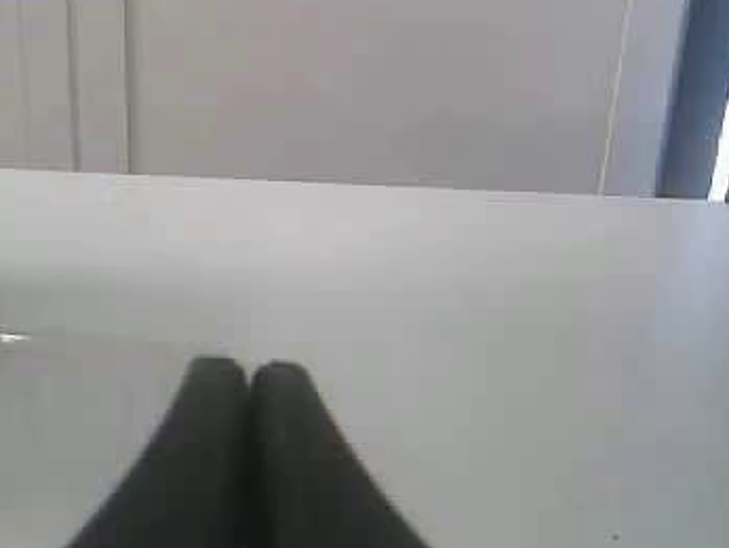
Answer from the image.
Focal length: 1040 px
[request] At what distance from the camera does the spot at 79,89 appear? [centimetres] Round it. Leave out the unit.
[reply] 109
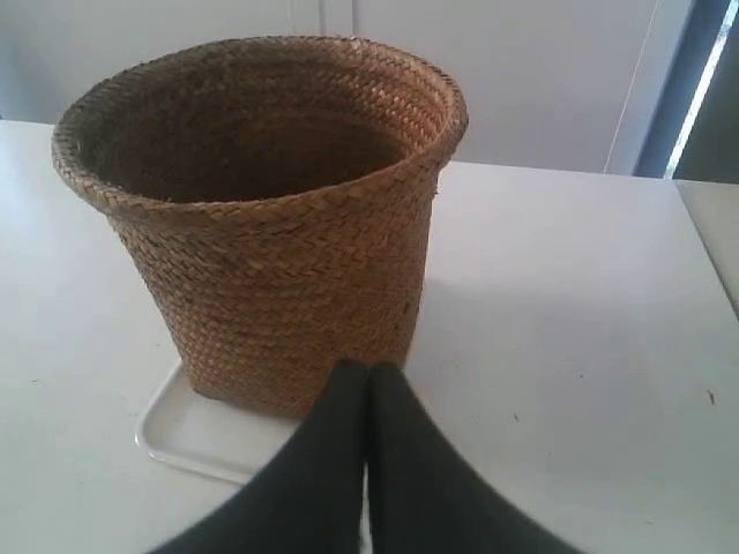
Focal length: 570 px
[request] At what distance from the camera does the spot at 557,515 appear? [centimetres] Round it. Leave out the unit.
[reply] 41
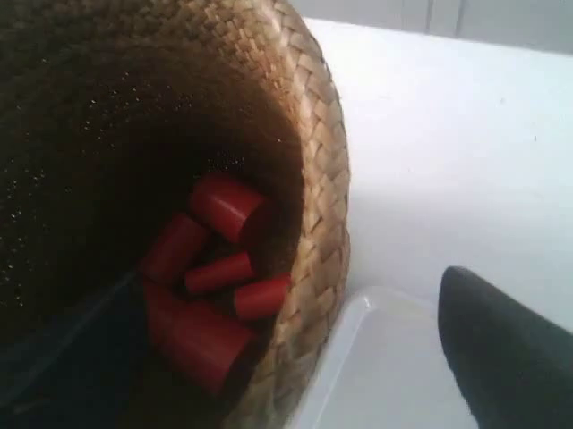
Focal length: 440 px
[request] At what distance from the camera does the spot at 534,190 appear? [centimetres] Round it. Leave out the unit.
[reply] 34
